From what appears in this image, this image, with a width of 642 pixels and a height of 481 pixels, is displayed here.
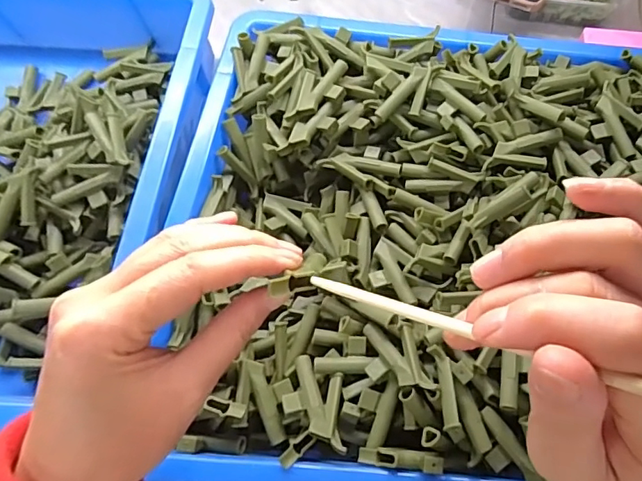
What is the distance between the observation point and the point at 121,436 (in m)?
0.23

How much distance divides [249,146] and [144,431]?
0.815ft

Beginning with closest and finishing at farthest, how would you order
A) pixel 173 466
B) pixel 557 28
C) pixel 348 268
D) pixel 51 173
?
pixel 173 466 → pixel 348 268 → pixel 51 173 → pixel 557 28

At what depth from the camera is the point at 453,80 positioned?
0.37 meters

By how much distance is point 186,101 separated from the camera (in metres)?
0.43

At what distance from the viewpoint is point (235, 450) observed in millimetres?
339

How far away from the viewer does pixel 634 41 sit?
1.308 ft

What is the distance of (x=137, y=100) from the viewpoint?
0.50 metres

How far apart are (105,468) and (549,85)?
1.231 ft

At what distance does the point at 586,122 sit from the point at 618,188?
0.784 ft

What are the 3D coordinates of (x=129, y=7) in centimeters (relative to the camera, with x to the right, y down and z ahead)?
(-17.9, -22.8, 49.7)

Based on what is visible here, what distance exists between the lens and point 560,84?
1.185ft

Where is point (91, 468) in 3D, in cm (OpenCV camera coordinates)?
(-8.7, 8.9, 22.6)

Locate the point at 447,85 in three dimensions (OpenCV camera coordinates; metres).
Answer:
(0.102, -0.125, 0.367)

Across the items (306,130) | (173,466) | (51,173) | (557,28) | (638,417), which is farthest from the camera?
(557,28)

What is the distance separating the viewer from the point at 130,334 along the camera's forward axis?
0.21 meters

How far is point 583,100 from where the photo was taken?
35.9 cm

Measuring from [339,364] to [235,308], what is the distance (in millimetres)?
120

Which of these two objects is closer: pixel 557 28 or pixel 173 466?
pixel 173 466

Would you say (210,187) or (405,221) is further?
(210,187)

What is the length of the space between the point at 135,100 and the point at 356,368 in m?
0.34

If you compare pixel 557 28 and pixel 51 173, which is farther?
pixel 557 28

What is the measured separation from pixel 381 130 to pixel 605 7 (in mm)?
325
